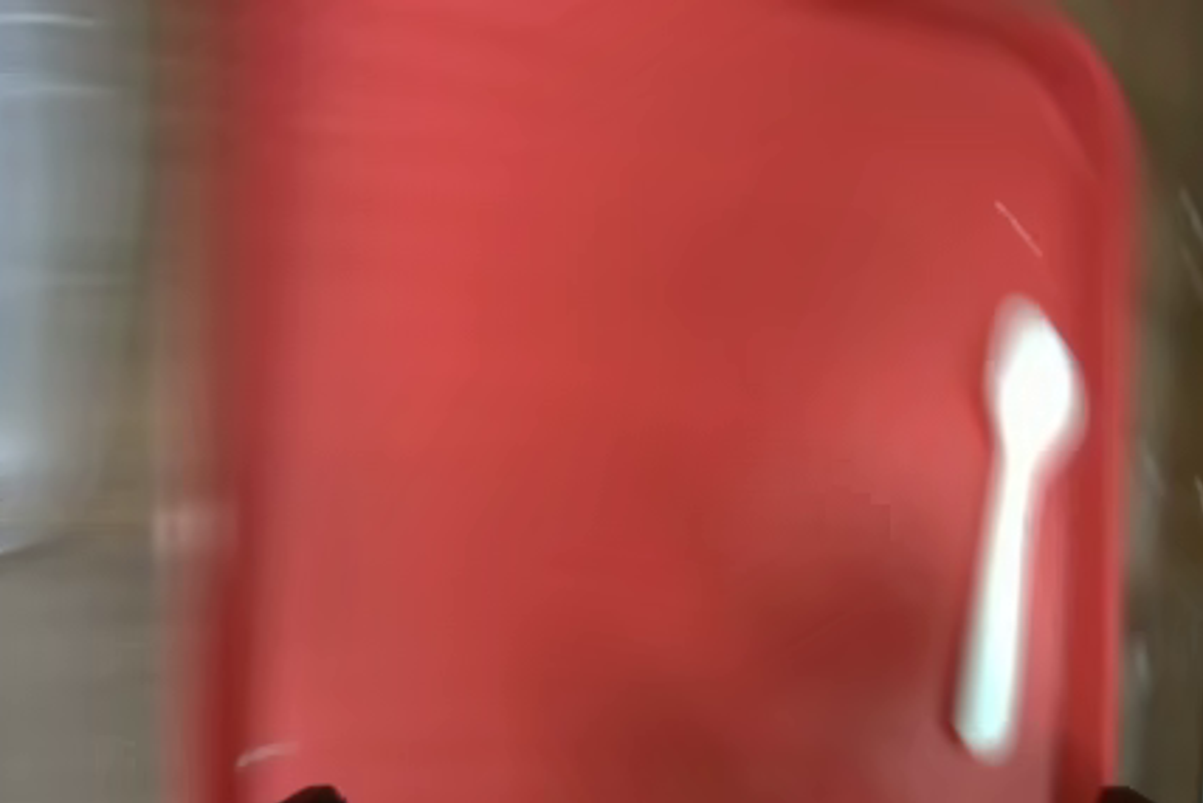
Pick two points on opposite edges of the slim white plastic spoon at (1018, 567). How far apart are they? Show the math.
Real size: about 16.3 cm
Endpoints: (999, 763), (1044, 317)
Size in the image = sqrt((1044 - 999)^2 + (763 - 317)^2) = 448 px
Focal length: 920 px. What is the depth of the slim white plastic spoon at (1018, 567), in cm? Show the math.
Depth = focal length * real size / size in the image = 920 * 16.3 / 448 = 33.5 cm
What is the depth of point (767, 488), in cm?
29.5
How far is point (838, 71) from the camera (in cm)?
30.3
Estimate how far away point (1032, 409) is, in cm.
33.0
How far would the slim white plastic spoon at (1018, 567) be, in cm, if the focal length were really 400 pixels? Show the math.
Depth = focal length * real size / size in the image = 400 * 16.3 / 448 = 14.6 cm
